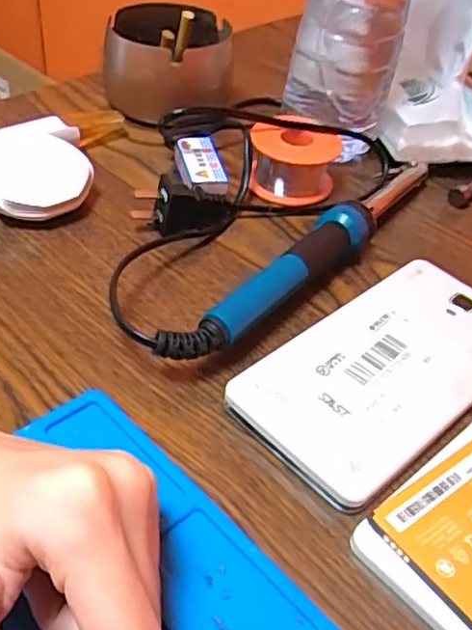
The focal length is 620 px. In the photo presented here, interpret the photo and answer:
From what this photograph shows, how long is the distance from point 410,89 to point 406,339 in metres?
0.212

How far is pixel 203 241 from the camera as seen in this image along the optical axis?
0.340m

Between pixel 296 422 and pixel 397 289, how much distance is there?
100 millimetres

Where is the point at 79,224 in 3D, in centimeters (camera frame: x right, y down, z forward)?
(-8.5, -4.9, 34.1)

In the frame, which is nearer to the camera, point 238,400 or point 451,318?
point 238,400

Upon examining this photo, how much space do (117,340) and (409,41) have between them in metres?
0.322

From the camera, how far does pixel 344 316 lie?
0.290 meters

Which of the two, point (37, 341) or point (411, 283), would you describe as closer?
point (37, 341)

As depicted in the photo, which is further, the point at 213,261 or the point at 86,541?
the point at 213,261

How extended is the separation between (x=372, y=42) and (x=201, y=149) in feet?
0.367

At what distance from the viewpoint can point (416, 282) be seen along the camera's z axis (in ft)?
1.039

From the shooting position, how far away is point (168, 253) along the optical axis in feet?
1.078

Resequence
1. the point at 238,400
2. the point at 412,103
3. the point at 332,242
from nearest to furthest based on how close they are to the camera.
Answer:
the point at 238,400
the point at 332,242
the point at 412,103

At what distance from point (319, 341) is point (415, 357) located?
0.138 ft

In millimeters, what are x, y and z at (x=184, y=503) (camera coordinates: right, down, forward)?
(-19, 69, 223)

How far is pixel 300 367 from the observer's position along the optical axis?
26.3 cm

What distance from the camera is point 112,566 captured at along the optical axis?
0.447 feet

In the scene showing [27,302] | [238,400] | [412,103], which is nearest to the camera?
[238,400]

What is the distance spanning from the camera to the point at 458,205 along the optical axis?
15.54 inches

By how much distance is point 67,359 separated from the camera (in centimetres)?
27.0

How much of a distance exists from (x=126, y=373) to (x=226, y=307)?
5.2 cm

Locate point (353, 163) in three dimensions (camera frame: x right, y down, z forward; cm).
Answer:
(7.5, -9.6, 42.0)

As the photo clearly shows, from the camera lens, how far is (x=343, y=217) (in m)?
0.330
